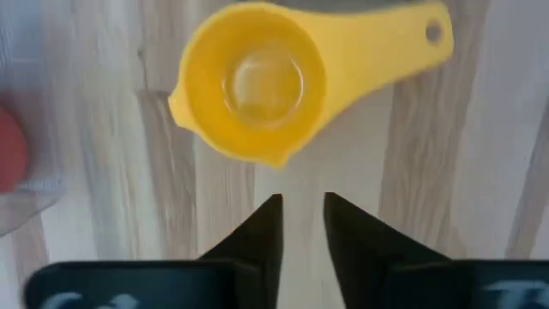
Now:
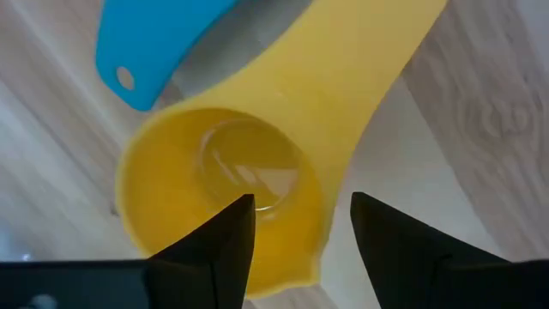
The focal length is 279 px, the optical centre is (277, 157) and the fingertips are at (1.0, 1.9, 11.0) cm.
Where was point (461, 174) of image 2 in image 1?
[386, 176]
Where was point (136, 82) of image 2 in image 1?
out of view
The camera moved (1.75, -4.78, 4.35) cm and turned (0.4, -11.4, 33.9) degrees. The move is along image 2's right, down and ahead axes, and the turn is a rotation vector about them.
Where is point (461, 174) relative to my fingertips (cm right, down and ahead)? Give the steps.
Same point in image 1: (386, 176)
Lens distortion: small
With the camera's turn undone = (386, 176) rotated by (-0.4, 11.4, -33.9) degrees = (444, 92)
Parallax in y = 92 − 174 = -82 px
Pixels from centre = 92 − 157 = -65 px
Depth = (focal length × move down − pixels from centre × move ahead) ÷ parallax = (279 × (-4.78) − (-65) × 4.35) ÷ (-82) = (-1333.62 − (-282.75)) ÷ (-82) = -1050.87 ÷ (-82) = 12.8 cm
Right of the camera ≈ 8.6 cm
Down from the camera ≈ 0.8 cm
Offset = (right, down, depth) − fingertips = (8.6, 0.8, 12.8) − (1.0, 1.9, 11.0) = (7.6, -1.1, 1.8) cm
Is that point where the fingertips would close? no
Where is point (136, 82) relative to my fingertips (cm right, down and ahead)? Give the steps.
Same point in image 1: out of view, so can't triangulate
Depth by eye ≈ 11.3 cm
Right of the camera = (x − centre x) × depth ÷ focal length = (136 − 277) × 11.3 ÷ 279 = -5.7 cm
Down from the camera = (y − centre y) × depth ÷ focal length = (82 − 157) × 11.3 ÷ 279 = -3.0 cm
Offset = (right, down, depth) − fingertips = (-5.7, -3.0, 11.3) − (1.0, 1.9, 11.0) = (-6.7, -4.9, 0.3) cm
Is that point where the fingertips would close? no
